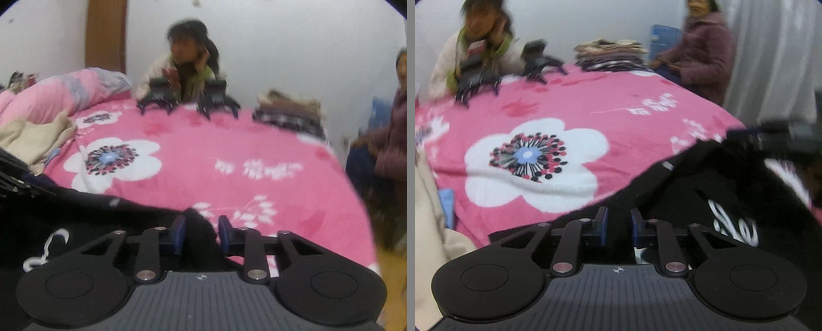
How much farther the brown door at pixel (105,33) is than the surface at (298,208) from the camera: 127.7 centimetres.
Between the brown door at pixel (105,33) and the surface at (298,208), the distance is 243.8 centimetres.
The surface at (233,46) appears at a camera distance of 123.6 centimetres.
